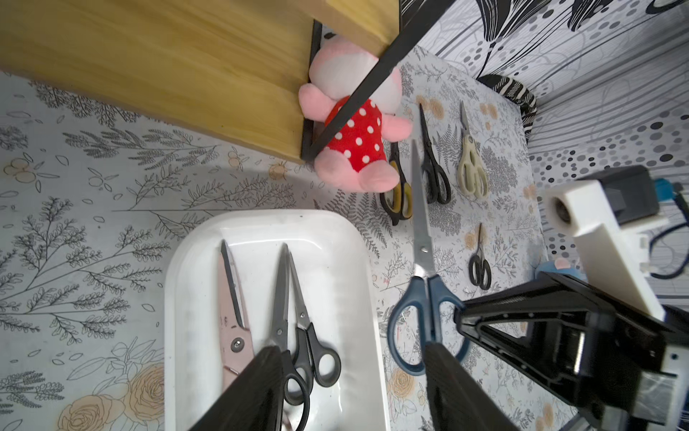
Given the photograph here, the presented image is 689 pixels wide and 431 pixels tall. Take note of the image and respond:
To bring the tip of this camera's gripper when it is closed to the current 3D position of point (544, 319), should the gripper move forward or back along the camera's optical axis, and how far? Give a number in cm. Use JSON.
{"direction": "forward", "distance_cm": 7.4}

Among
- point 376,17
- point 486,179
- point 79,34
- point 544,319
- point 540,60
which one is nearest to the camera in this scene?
point 376,17

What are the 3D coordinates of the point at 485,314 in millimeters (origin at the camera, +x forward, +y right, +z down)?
(184, 103, 70)

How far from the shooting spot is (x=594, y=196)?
151 millimetres

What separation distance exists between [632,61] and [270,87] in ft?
2.637

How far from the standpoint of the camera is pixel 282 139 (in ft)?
0.911

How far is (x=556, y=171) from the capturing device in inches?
26.02

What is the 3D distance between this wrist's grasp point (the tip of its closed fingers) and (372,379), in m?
0.175

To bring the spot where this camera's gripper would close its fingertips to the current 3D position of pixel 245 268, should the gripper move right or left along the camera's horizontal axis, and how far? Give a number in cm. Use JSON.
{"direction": "left", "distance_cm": 10.3}

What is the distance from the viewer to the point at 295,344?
251 millimetres

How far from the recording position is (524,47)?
523 millimetres

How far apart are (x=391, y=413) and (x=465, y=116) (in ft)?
1.693

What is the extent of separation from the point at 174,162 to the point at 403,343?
0.333m

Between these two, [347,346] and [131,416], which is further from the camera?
[347,346]

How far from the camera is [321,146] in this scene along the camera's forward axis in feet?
0.809

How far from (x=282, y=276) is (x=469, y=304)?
0.586 feet

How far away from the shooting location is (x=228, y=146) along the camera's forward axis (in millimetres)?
256

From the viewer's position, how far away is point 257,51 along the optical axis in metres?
0.279

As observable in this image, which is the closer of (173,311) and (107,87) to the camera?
(173,311)

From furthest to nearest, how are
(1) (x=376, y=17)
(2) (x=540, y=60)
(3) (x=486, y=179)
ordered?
(2) (x=540, y=60) > (3) (x=486, y=179) > (1) (x=376, y=17)

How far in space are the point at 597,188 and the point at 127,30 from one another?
387 mm

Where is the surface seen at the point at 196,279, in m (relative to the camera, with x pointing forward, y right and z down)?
(0.216, -0.136, 0.053)

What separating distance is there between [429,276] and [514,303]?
0.063 m

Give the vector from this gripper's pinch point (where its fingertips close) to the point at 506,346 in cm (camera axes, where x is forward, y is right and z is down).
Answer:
(8.6, 11.8, 4.0)

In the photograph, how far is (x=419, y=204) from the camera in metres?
0.383

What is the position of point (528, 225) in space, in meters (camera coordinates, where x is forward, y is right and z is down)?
(0.585, 0.431, 0.019)

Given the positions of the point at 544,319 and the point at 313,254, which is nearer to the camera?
the point at 544,319
